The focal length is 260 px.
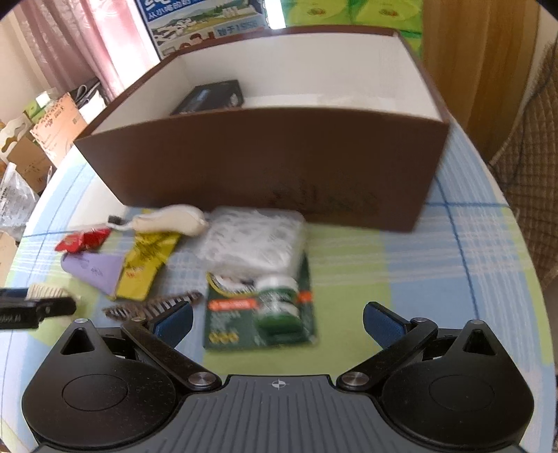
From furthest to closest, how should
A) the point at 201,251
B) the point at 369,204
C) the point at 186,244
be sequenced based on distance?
the point at 186,244 → the point at 201,251 → the point at 369,204

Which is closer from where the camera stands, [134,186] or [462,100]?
[134,186]

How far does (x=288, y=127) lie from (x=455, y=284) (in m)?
0.178

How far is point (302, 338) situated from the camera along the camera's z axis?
17.8cm

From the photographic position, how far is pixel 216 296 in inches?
8.41

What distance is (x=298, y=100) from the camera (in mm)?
347

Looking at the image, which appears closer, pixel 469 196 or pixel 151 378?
pixel 151 378

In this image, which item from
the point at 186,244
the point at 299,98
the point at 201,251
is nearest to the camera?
the point at 201,251

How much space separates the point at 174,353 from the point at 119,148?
0.690 feet

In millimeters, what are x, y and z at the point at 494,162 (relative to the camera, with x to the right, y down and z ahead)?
(668, -242, 573)

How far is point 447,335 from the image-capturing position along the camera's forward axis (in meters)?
0.075

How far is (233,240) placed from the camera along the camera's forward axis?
0.695 feet

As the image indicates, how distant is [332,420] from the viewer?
1.72 inches

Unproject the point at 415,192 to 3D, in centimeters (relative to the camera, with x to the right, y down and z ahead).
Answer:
(9.8, -3.4, 16.6)

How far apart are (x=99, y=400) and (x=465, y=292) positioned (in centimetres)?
23.6

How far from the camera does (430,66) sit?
448 mm

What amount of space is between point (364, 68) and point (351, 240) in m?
0.257

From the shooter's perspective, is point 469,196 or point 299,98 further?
point 299,98

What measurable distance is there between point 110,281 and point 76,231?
0.157 metres

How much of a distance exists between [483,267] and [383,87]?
0.919ft

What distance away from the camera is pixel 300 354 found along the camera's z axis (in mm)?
177

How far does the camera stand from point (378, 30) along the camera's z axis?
0.236 meters

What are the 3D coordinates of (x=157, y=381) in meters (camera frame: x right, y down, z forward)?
(-0.029, 0.034, 0.052)
